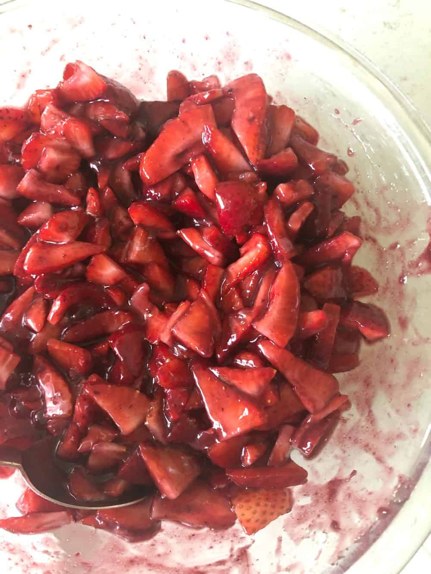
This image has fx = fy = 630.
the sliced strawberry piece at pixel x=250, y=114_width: 1.3 cm.
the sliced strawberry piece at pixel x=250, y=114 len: 3.6 cm.
